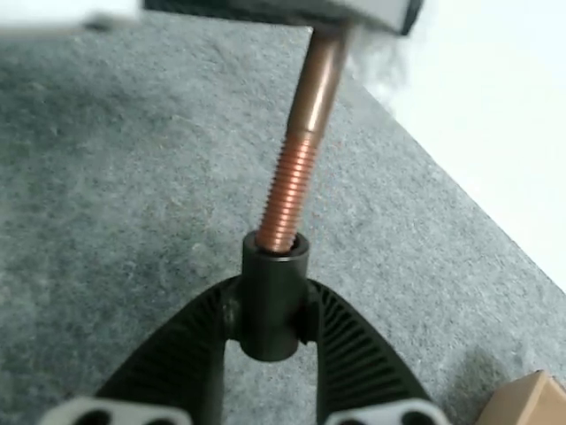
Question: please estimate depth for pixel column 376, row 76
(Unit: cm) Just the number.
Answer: 46.0

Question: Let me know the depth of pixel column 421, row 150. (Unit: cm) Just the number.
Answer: 45.0

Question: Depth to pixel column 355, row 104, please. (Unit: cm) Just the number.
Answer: 43.2

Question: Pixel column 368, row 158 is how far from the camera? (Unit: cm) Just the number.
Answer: 38.0

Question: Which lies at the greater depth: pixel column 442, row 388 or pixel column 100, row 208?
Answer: pixel column 442, row 388

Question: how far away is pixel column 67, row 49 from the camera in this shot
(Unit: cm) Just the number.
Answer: 26.4

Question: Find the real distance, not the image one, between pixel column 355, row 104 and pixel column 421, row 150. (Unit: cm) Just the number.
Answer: 9.2

